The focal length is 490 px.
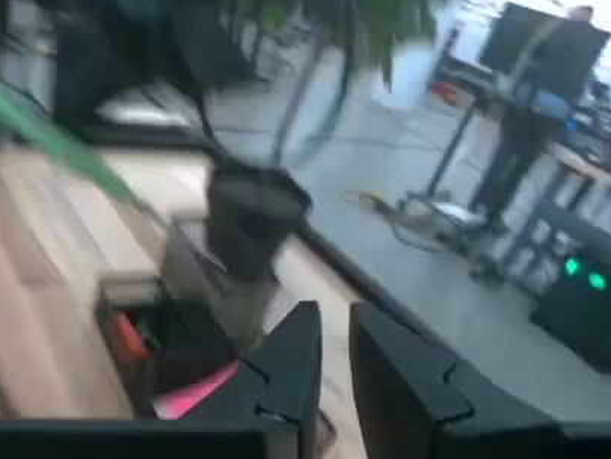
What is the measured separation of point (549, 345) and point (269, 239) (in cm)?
265.2

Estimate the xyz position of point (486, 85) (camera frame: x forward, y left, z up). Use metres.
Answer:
(3.147, -1.142, 0.910)

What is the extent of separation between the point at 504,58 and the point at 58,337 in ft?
10.50

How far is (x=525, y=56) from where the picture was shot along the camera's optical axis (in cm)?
294.2

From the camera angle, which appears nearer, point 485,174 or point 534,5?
point 534,5

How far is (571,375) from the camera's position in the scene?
8.152ft

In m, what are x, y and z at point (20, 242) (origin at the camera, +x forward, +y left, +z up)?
(0.463, 0.276, -0.012)

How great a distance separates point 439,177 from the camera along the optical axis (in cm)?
350.5

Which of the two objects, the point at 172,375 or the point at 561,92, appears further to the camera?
the point at 561,92

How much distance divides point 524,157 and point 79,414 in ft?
10.26

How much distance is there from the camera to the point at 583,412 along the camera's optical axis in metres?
2.23

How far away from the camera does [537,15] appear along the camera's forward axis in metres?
2.88

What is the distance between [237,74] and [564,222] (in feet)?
9.88

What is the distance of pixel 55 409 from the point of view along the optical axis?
32.7 centimetres

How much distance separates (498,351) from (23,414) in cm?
247.6

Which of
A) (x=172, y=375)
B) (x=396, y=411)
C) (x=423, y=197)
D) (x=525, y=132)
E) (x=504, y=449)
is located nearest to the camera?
(x=504, y=449)

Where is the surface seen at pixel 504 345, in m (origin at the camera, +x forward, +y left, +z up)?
(2.521, -1.013, -0.589)

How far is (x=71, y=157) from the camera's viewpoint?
0.953 feet

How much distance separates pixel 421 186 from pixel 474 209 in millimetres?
463

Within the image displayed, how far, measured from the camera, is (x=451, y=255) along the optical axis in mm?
3264

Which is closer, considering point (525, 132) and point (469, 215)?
point (525, 132)

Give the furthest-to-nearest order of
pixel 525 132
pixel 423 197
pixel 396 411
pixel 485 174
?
pixel 423 197 → pixel 485 174 → pixel 525 132 → pixel 396 411

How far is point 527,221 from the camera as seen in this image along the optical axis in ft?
9.95
